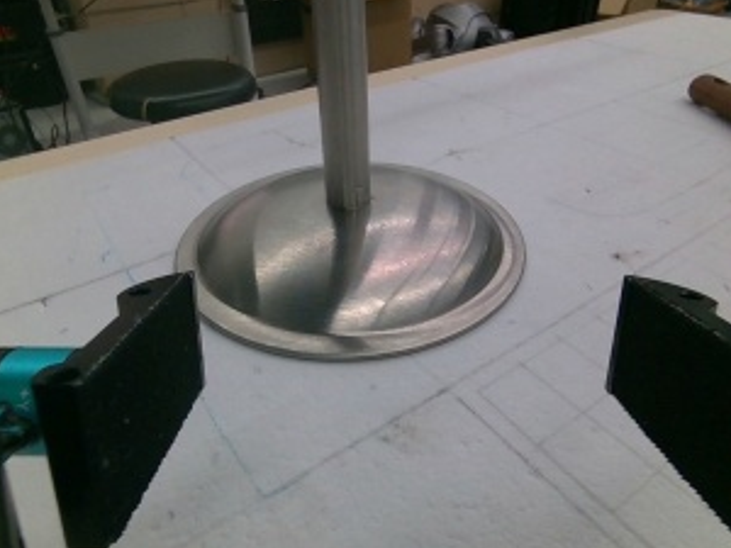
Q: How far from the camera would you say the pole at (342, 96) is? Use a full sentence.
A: Along the camera's viewing axis, the pole at (342, 96) is 0.21 metres out.
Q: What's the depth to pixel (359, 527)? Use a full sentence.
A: From the lens, pixel (359, 527) is about 0.13 metres away.
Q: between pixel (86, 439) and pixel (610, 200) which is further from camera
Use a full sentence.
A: Between pixel (610, 200) and pixel (86, 439), the one that lies farther from the camera is pixel (610, 200).
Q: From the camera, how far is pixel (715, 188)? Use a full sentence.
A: In this image, the depth of pixel (715, 188) is roughly 0.27 metres.
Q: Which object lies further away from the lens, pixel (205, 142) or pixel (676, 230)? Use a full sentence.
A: Ranking pixel (205, 142) and pixel (676, 230) by depth, the farther comes out as pixel (205, 142).
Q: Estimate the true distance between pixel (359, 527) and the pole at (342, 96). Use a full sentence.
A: The vector from pixel (359, 527) to the pole at (342, 96) has a length of 0.16 metres.
